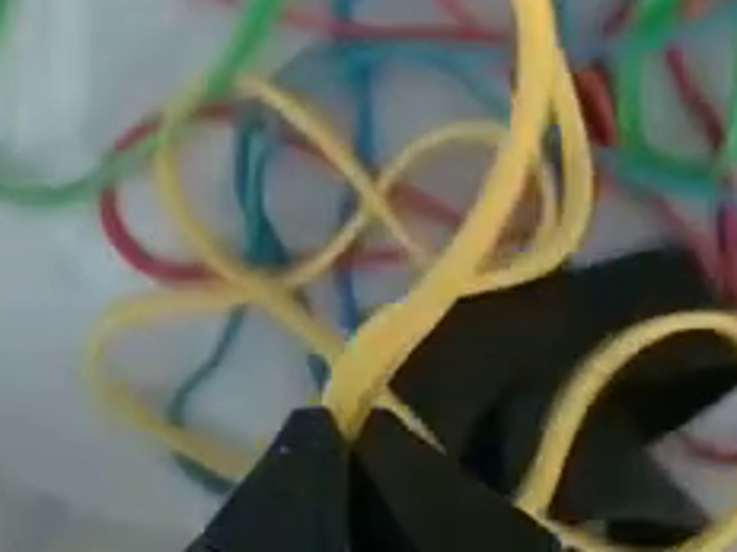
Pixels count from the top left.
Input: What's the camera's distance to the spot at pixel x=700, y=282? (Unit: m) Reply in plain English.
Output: Roughly 0.157 m from the viewpoint.
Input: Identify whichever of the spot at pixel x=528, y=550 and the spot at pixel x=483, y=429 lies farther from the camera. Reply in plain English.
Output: That's the spot at pixel x=483, y=429.
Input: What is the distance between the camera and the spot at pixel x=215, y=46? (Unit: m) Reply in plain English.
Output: Around 0.152 m.
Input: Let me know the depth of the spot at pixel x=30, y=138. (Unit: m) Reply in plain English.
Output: Somewhere near 0.156 m.
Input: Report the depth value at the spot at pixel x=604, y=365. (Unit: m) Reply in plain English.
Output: Roughly 0.146 m.
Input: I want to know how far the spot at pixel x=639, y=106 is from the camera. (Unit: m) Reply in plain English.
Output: It's roughly 0.152 m from the lens.
